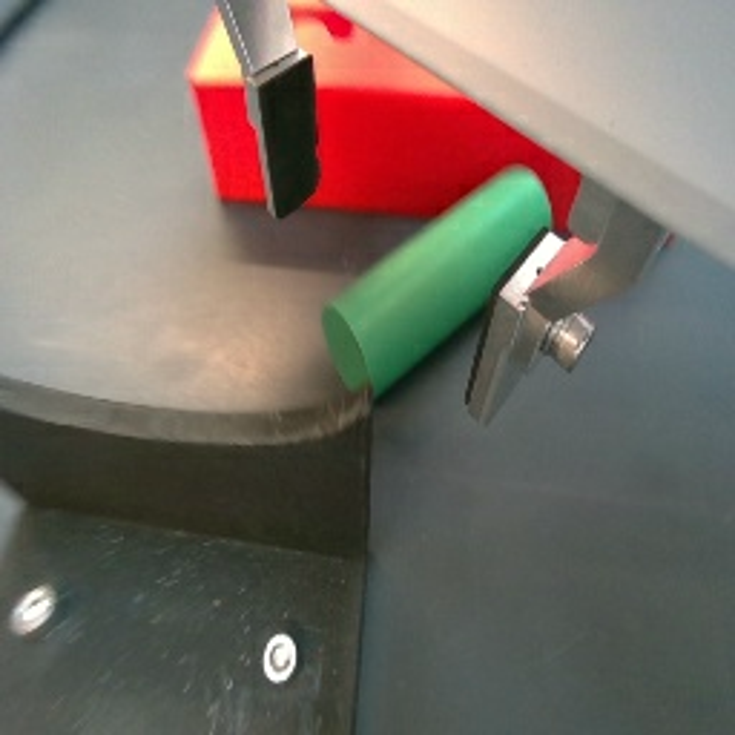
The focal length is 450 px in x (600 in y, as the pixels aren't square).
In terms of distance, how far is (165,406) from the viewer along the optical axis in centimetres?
17.8

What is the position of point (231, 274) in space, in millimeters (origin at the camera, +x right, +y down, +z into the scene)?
(-60, -33, 209)

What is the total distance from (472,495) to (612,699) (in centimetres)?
6.0

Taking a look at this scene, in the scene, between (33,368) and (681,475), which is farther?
(33,368)

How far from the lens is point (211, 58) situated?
199 millimetres

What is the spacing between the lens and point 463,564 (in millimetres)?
150

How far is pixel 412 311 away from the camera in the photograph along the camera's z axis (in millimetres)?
162

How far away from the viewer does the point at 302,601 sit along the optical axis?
13.8 centimetres

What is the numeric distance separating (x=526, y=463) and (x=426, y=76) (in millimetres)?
128

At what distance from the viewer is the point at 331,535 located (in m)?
0.13

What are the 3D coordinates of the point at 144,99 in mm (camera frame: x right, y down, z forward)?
(-133, -125, 276)

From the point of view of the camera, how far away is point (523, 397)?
17.9 cm

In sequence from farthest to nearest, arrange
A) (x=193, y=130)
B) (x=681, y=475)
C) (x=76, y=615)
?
1. (x=193, y=130)
2. (x=681, y=475)
3. (x=76, y=615)

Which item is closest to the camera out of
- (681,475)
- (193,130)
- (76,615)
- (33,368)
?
(76,615)

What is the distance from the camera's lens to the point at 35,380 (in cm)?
18.3

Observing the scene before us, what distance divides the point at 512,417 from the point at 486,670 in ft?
0.23

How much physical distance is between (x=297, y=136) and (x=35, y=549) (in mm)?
136

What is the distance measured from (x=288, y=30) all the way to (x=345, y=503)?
0.371 feet

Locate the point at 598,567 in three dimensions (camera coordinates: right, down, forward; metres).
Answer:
(0.080, 0.050, 0.149)

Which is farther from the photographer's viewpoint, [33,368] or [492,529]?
[33,368]

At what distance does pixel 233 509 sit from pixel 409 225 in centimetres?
14.0

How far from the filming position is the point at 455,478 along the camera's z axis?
0.16 meters

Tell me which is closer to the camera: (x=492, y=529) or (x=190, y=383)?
(x=492, y=529)
